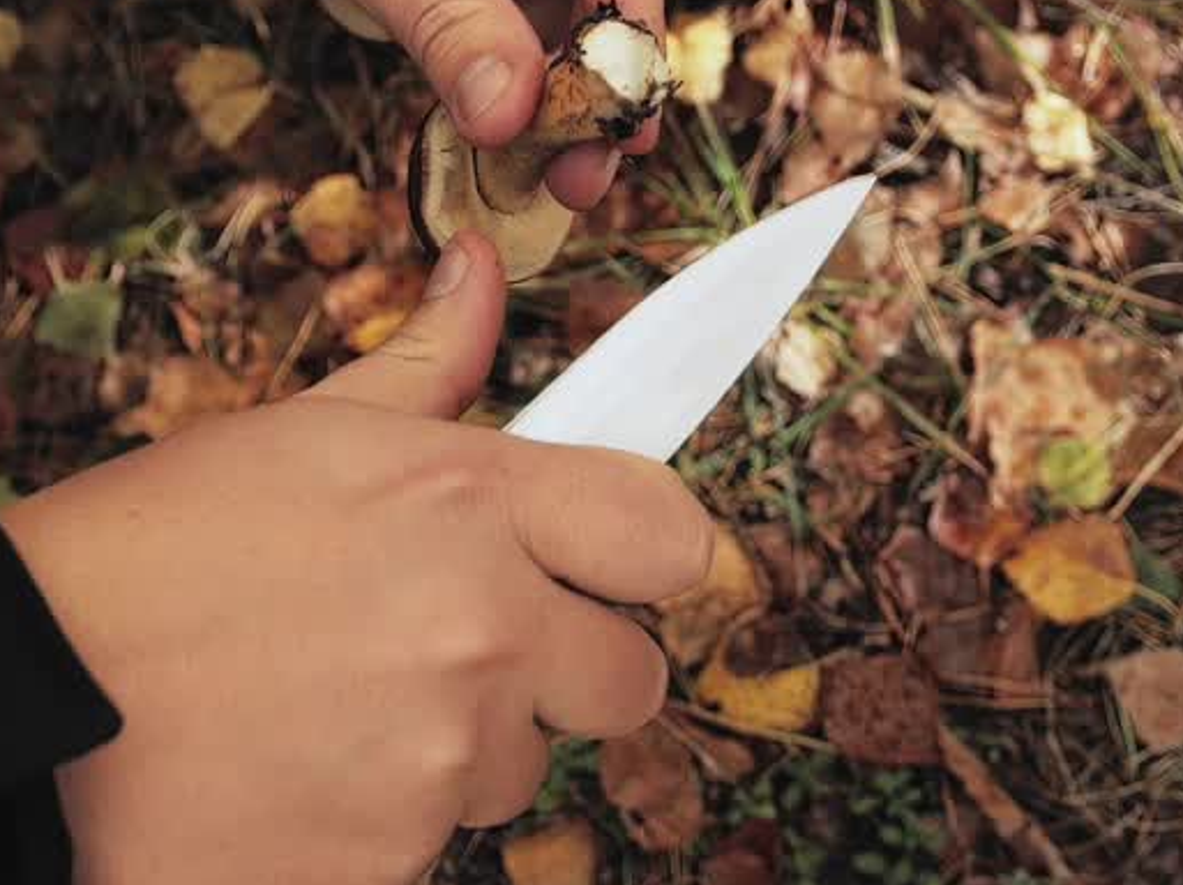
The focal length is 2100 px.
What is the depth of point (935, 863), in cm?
53.5
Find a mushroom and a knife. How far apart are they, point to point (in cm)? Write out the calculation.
Mushroom: at (517, 169), depth ≈ 42.4 cm
Knife: at (630, 399), depth ≈ 39.5 cm
Offset across the image ≈ 5.0 cm
Depth offset = 42.4 - 39.5 = 2.9 cm
Distance = √(offset across the image² + depth offset²) = √(5.0² + 2.9²) = 5.8 cm
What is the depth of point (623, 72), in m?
0.39
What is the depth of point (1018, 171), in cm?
59.5
